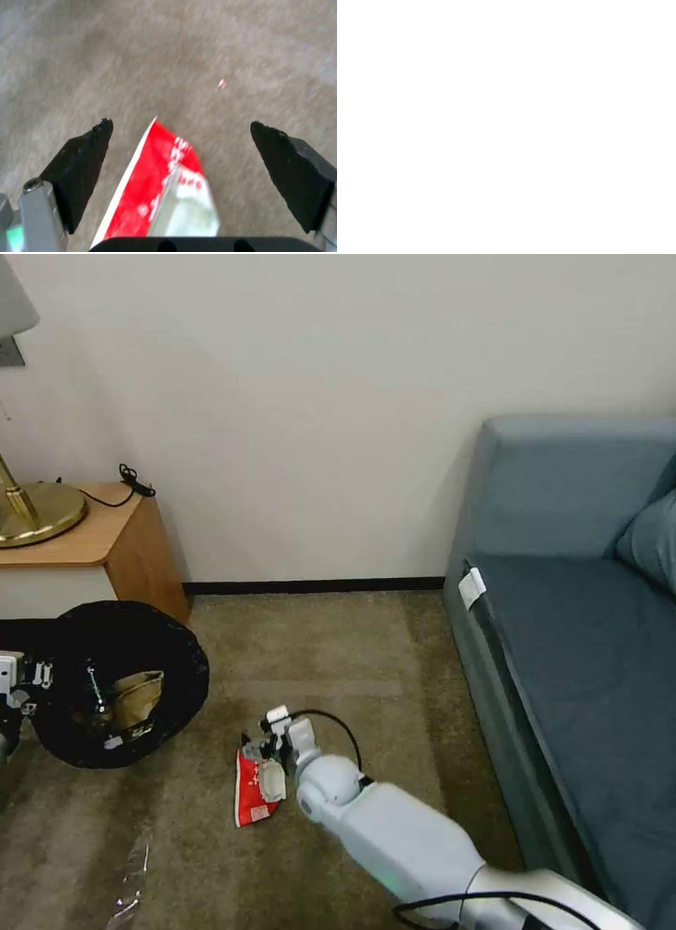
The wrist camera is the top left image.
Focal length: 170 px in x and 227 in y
point x=174, y=47 z distance from camera (millimeters) = 285
the red-and-white wrapper at x=158, y=189 camera depth (millimeters) = 184
true distance the red-and-white wrapper at x=158, y=189 to point x=320, y=55 (millimeters) = 276
range point x=291, y=159 to point x=82, y=169 (millimeters) = 105
d(point x=322, y=35, point x=168, y=158) (millimeters) = 282
farther one between point x=320, y=55 and point x=168, y=158 = point x=320, y=55
depth order point x=82, y=169 vs point x=223, y=101 - farther = point x=223, y=101
